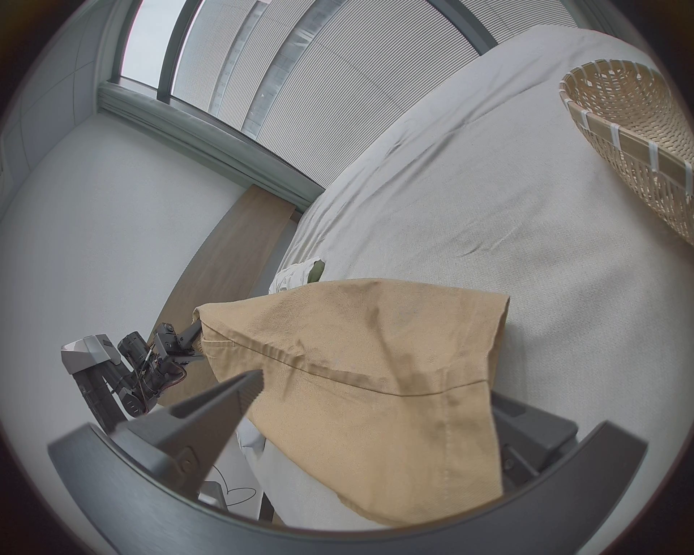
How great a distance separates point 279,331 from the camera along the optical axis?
0.585 ft

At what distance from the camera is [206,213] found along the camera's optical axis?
3.374 ft

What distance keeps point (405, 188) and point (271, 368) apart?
1.264 feet

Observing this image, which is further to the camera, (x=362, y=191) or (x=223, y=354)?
(x=362, y=191)

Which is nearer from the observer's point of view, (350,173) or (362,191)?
(362,191)

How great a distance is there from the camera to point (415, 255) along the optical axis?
0.256 m

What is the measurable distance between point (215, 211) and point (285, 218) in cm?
49.6

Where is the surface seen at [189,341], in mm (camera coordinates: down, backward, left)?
(109, -256, 274)

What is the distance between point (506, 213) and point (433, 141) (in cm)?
31.2

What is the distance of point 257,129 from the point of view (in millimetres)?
1008

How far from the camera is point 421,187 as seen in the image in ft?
1.030

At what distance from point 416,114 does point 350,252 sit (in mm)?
644

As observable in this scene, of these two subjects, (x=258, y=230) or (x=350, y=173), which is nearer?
(x=350, y=173)

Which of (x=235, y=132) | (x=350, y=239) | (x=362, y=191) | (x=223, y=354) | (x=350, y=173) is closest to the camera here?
(x=223, y=354)

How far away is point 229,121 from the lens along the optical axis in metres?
0.955

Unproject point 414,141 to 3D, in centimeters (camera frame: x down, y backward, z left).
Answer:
(-38.5, -43.8, -18.9)

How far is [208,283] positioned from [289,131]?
106.2 cm

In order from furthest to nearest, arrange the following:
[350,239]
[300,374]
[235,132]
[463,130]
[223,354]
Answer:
[235,132]
[350,239]
[463,130]
[223,354]
[300,374]

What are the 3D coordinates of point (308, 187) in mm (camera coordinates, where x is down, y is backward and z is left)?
(-646, -1246, 277)

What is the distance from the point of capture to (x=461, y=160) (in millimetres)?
253

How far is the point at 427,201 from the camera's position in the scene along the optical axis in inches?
11.20

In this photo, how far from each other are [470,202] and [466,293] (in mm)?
151

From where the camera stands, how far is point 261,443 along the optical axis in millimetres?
321
